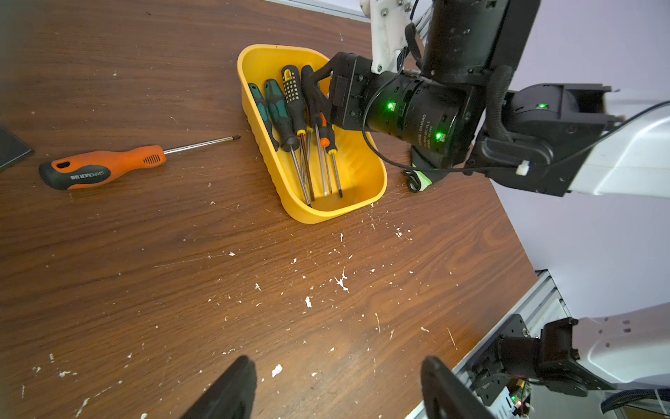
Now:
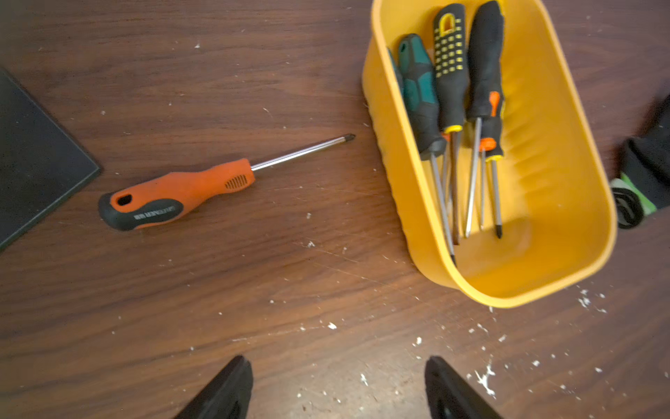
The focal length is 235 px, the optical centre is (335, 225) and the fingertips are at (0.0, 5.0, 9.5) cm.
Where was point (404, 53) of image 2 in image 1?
[267, 89]
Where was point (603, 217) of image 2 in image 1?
[381, 173]
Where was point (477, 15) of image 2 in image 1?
[302, 71]
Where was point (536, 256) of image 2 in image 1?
[360, 203]
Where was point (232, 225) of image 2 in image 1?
[149, 190]
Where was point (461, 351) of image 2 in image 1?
[324, 265]
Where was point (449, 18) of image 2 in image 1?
[288, 72]
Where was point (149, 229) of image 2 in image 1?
[79, 192]
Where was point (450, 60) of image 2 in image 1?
[292, 93]
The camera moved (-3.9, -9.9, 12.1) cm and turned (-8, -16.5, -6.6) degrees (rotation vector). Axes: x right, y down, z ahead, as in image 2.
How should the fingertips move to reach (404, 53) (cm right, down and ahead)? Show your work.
In image 1: (267, 89)
Lens distortion: small
With the camera's turn undone = (267, 89) rotated by (8, 16.5, 6.6) degrees = (352, 43)
Shift in x = 352 − 404 = -52 px
Pixels from centre = 352 − 335 = 17 px
Depth = (focal length × move right − pixels from centre × move ahead) ÷ shift = (235 × (-3.9) − 17 × 12.1) ÷ (-52) = (-916.5 − 205.7) ÷ (-52) = -1122.2 ÷ (-52) = 21.6 cm
Right of the camera ≈ 6.3 cm
Down from the camera ≈ -14.8 cm
From the fingertips = (right, down, depth) − fingertips = (6.3, -14.8, 21.6) − (0.0, 5.0, 9.5) = (6.3, -19.8, 12.1) cm
Between the fingers? no
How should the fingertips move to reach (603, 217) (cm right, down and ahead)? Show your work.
In image 1: (381, 173)
Lens distortion: small
With the camera's turn undone = (381, 173) rotated by (8, 16.5, 6.6) degrees = (471, 140)
Shift in x = 471 − 603 = -132 px
Pixels from centre = 471 − 335 = 136 px
Depth = (focal length × move right − pixels from centre × move ahead) ÷ shift = (235 × (-3.9) − 136 × 12.1) ÷ (-132) = (-916.5 − 1645.6) ÷ (-132) = -2562.1 ÷ (-132) = 19.4 cm
Right of the camera = (x − centre x) × depth ÷ focal length = (603 − 335) × 19.4 ÷ 235 = 22.1 cm
Down from the camera = (y − centre y) × depth ÷ focal length = (217 − 225) × 19.4 ÷ 235 = -0.7 cm
From the fingertips = (right, down, depth) − fingertips = (22.1, -0.7, 19.4) − (0.0, 5.0, 9.5) = (22.1, -5.7, 9.9) cm
Between the fingers? no
